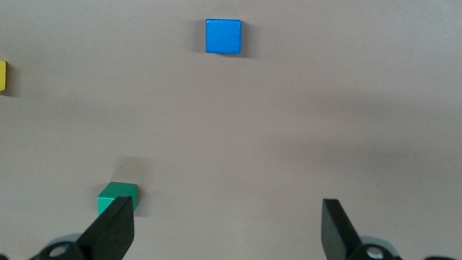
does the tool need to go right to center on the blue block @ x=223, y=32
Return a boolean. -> false
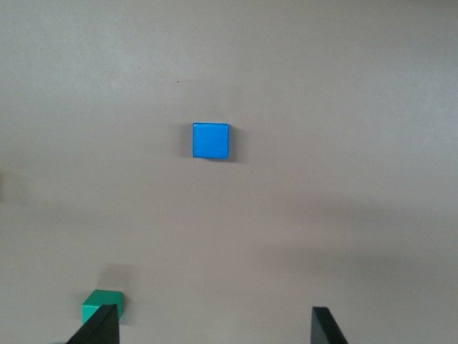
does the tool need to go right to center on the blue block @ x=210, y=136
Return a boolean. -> false
